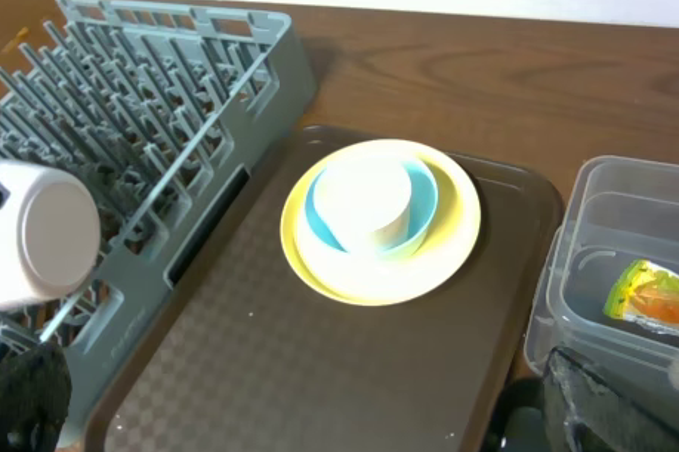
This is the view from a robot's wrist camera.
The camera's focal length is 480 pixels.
Prompt: How far should the end effector advance along its axis to be level with the snack wrapper at (x=663, y=302)? No need to be exact. Answer in a sentence.
Response: Along the gripper's pointing direction, the snack wrapper at (x=663, y=302) lies ahead of the fingertips by 207 millimeters.

Prompt: Compared with the jaws, is the snack wrapper at (x=663, y=302) on the left or the right? Answer in a sentence.
Response: To center on the snack wrapper at (x=663, y=302), the arm must translate right.

Prompt: How far should the end effector advance along its axis to be level with the small white cup at (x=22, y=248)? No need to be exact. Answer in a sentence.
Response: Counting only the direction the gripper points, the small white cup at (x=22, y=248) is ahead of the jaw tips by 206 millimeters.

Prompt: What side-to-side motion aligns the claw with the small white cup at (x=22, y=248)? No need to be exact. Answer in a sentence.
Response: The left-right offset of the small white cup at (x=22, y=248) with respect to the end effector is 185 millimeters left.

